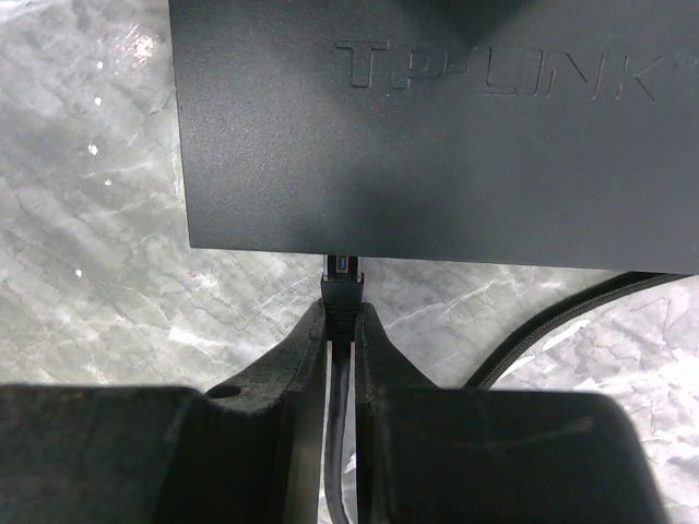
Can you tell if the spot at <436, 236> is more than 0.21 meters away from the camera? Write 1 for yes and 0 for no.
0

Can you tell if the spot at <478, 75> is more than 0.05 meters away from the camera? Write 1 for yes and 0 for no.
1

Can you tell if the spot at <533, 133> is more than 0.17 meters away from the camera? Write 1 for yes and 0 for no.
0

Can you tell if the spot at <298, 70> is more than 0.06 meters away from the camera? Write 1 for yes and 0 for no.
1

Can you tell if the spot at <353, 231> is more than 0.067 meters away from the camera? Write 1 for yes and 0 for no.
1

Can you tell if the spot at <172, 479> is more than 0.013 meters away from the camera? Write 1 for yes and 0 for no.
1

